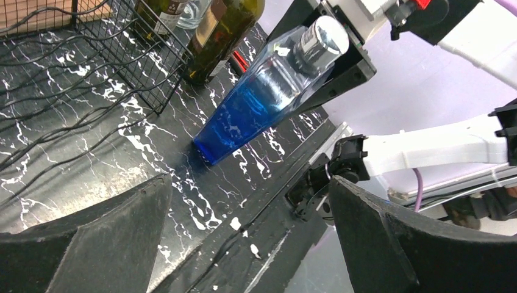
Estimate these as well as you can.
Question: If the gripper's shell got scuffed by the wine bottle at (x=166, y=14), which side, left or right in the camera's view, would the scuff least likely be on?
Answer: right

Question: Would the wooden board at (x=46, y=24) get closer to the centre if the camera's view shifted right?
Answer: no

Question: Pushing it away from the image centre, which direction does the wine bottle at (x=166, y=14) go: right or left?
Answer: left

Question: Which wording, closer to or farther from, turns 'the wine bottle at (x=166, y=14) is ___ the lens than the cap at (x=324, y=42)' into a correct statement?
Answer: farther from

